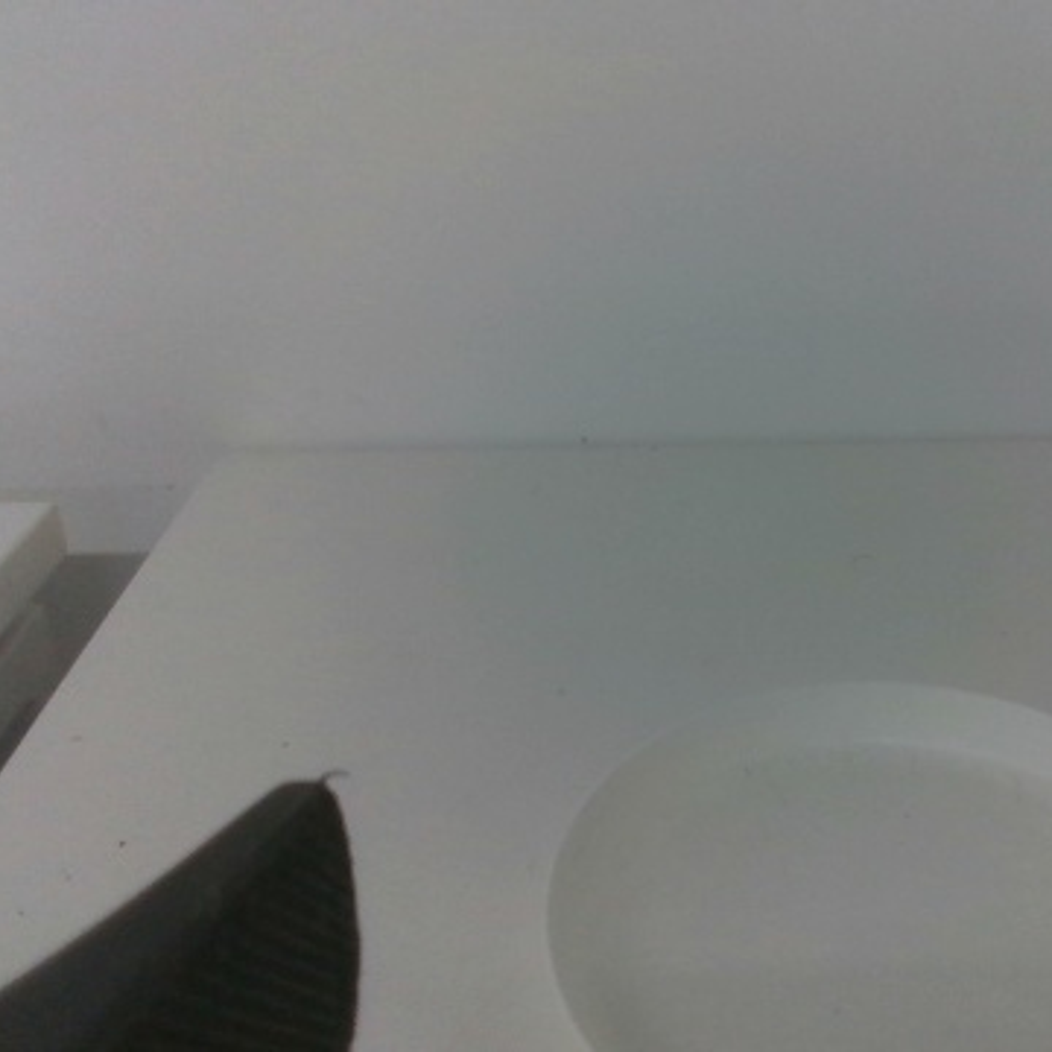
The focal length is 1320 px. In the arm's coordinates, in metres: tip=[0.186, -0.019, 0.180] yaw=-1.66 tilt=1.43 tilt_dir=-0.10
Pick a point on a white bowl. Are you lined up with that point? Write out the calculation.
White bowl: pixel (860, 860)
Where the gripper would land, going straight down: below the image
Gap right in the image ≈ 0.046 m
Gap up in the image ≈ 0.199 m
Image right, in the arm's axes = (cos(yaw), sin(yaw)) = (cos(-1.66), sin(-1.66)) = (-0.089, -0.996)
Image up, in the arm's axes = (-sin(yaw), cos(yaw)) = (0.996, -0.089)
Move = gap right * image right + gap up * image up = 0.046 * (-0.089, -0.996) + 0.199 * (0.996, -0.089) = (0.194, -0.064) m
Target = tip + move = (0.186, -0.019) + (0.194, -0.064) = (0.380, -0.083) m
Distance to move = sqrt(0.194^2 + (-0.064)^2) = 0.204 m
Lined up (within 0.02 m)? 0.204 >= 0.02, so no
